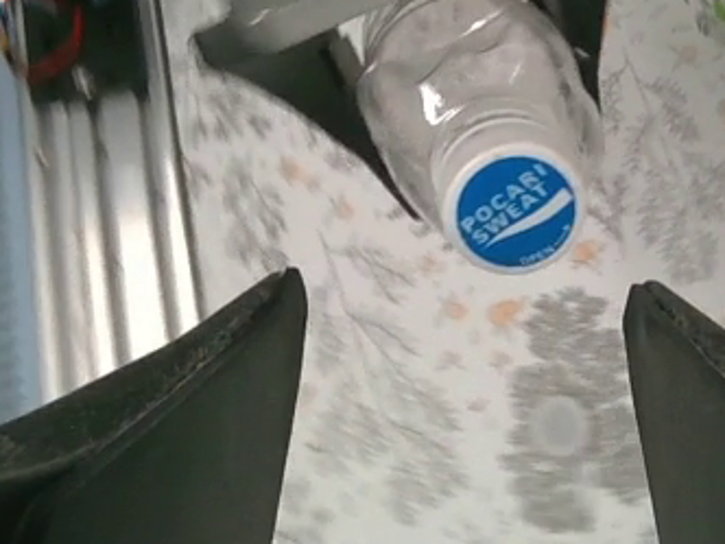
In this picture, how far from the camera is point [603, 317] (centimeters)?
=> Around 47.8 cm
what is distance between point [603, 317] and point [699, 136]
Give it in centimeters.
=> Around 12.9 cm
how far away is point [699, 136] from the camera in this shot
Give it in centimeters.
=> Around 49.6 cm
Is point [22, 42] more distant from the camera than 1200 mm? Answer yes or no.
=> No
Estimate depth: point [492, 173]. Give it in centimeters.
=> Around 16.5 cm
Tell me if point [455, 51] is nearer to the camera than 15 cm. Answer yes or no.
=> No
